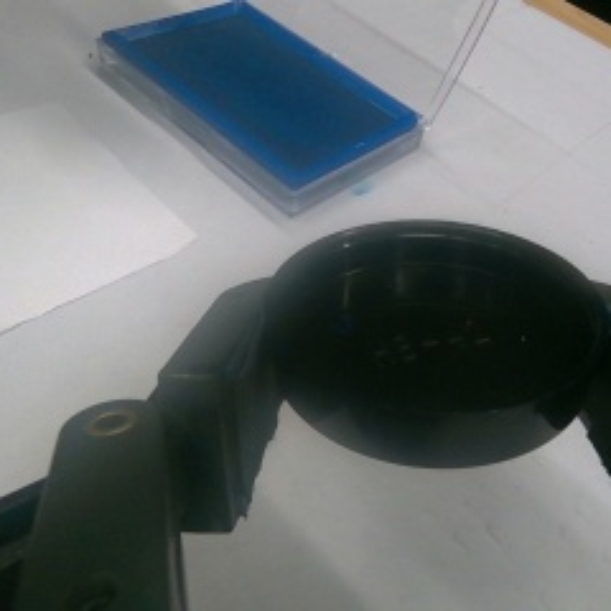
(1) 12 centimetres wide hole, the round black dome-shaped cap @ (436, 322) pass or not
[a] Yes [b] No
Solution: a
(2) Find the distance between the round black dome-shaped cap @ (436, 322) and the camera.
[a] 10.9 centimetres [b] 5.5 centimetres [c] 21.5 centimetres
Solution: a
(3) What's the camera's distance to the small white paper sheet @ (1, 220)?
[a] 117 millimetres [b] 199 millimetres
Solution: b
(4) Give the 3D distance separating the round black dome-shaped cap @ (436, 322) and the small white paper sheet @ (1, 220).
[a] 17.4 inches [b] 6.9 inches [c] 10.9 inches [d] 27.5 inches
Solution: b
